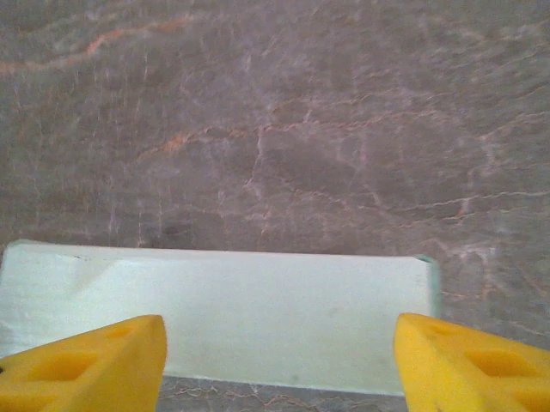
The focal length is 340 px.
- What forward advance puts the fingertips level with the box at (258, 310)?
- 1.1 cm
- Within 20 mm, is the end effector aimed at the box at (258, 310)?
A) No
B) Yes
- B
